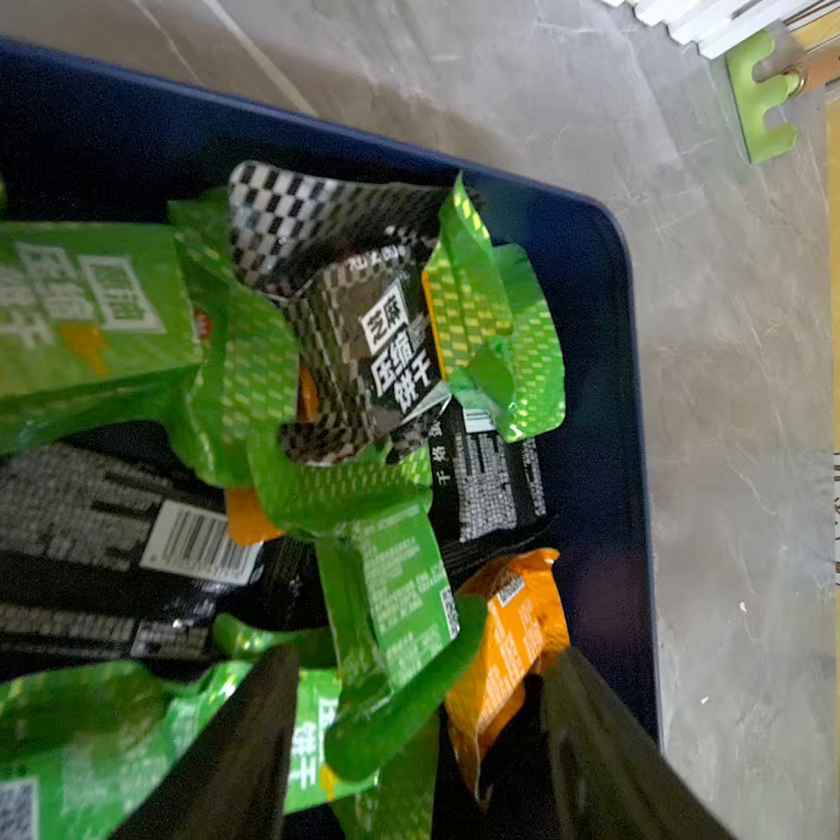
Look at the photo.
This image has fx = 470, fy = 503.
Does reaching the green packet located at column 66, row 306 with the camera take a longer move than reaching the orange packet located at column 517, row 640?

no

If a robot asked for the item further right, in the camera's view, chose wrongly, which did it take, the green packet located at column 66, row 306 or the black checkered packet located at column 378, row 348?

the green packet

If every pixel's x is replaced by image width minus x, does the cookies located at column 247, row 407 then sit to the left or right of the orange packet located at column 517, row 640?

right

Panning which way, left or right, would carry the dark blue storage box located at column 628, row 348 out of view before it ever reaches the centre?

left

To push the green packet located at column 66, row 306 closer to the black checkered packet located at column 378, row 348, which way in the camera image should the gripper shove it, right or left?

right

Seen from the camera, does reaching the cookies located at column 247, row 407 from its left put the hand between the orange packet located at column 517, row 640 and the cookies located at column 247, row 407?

no

